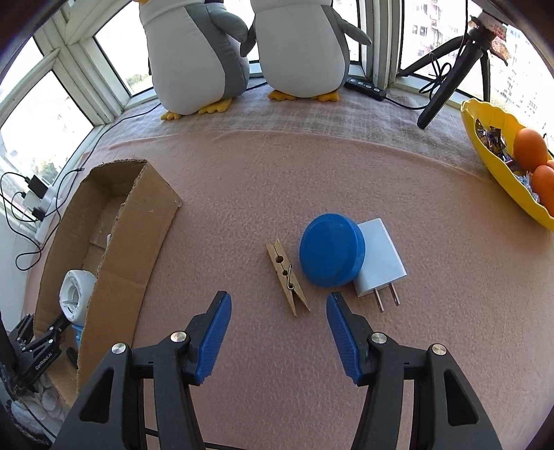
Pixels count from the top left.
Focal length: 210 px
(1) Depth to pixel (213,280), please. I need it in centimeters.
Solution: 16.9 cm
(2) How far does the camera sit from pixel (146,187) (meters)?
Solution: 0.156 m
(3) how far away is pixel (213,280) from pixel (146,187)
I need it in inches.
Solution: 3.9 in
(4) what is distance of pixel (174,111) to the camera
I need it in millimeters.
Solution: 294 mm
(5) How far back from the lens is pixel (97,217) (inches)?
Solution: 9.0 in
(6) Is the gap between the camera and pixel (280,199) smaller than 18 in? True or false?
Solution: true
